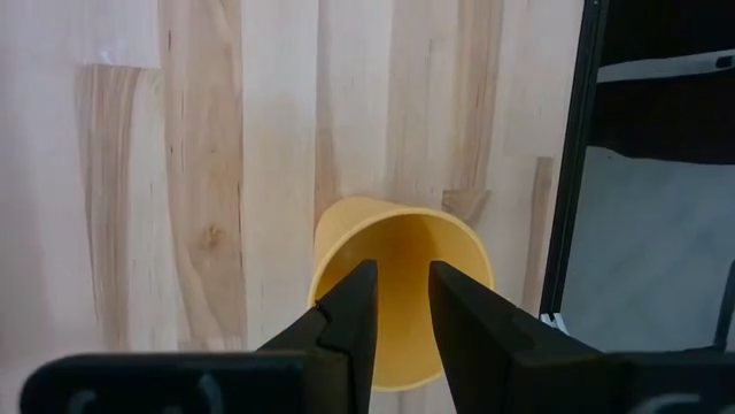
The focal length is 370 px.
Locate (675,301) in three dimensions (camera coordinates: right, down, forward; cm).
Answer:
(128.5, 38.1, 154.7)

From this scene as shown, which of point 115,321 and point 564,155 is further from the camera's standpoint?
point 564,155

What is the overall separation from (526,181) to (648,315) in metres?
1.675

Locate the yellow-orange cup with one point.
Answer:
(401, 248)

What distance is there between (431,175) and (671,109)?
0.681 metres

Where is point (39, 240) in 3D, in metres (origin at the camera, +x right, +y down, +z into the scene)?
(-0.186, 0.017, 0.206)

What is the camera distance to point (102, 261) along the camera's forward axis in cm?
21.7

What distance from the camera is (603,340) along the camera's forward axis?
1486 millimetres

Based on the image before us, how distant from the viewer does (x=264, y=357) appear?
0.116 ft

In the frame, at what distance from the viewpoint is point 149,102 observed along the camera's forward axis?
0.678ft

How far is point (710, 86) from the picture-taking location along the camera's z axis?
638 mm

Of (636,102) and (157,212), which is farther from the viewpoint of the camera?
(636,102)

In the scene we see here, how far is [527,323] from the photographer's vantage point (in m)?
0.067

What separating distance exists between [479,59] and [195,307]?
0.816 feet

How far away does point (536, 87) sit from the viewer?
26.8cm

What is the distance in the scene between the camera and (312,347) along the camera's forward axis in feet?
0.193

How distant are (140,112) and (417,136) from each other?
167mm

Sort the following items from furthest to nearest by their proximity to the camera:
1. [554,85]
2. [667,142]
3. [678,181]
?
[678,181] > [667,142] > [554,85]
